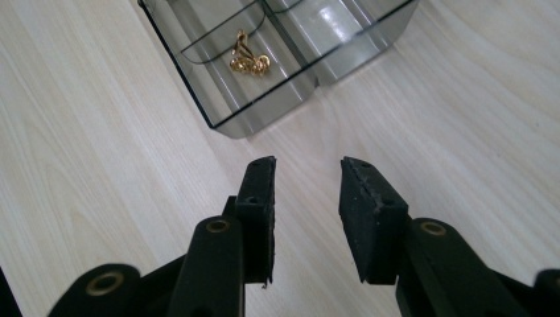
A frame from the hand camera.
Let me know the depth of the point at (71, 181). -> 20.6 cm
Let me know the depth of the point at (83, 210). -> 20.1 cm
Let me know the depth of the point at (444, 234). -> 6.5 cm
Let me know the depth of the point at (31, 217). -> 20.8 cm
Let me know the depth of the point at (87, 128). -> 20.9 cm
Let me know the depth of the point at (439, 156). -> 16.9 cm
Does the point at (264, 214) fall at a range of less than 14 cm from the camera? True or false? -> true
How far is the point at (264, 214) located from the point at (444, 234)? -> 4.2 cm
